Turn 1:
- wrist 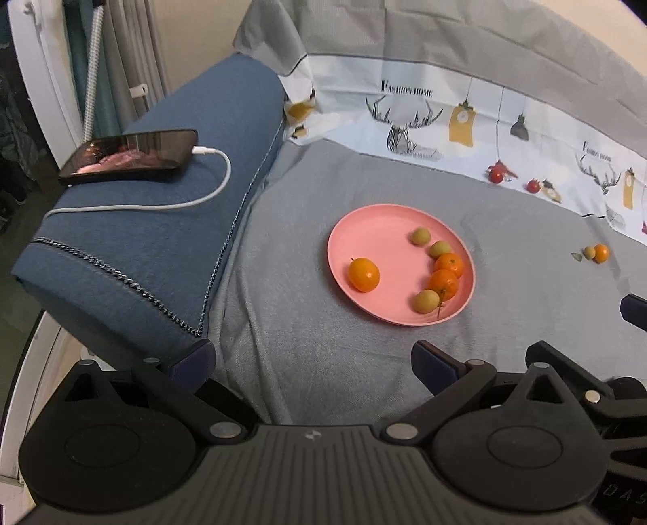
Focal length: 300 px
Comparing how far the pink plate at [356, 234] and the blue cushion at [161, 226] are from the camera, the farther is the pink plate.
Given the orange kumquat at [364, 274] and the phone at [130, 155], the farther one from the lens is the orange kumquat.
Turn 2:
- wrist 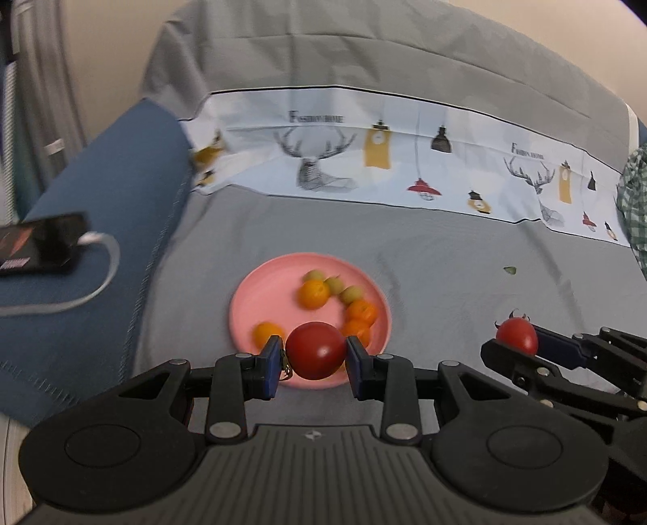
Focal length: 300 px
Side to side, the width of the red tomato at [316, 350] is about 2.9 centimeters.
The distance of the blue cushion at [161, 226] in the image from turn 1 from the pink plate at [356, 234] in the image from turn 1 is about 25.8 centimeters.
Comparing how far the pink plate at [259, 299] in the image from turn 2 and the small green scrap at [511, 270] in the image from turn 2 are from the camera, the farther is the small green scrap.
